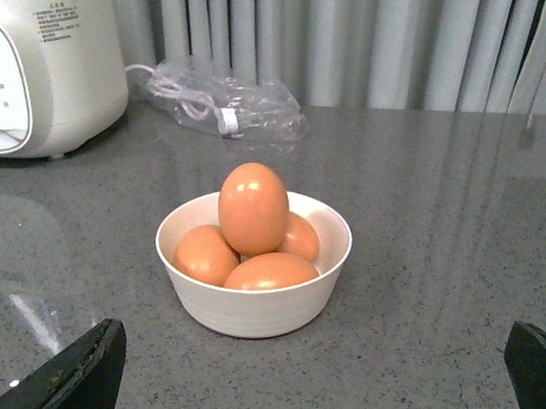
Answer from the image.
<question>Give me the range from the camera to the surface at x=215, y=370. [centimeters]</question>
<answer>24.8 cm</answer>
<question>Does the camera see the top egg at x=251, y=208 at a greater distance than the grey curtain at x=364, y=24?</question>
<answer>no</answer>
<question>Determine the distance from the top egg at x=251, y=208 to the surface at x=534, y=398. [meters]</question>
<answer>0.192 m</answer>
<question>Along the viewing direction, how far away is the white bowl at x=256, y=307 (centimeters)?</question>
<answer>24.2 cm</answer>
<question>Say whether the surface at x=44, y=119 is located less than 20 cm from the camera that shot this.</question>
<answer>no</answer>
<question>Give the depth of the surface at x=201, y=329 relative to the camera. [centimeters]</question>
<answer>27.6 cm</answer>
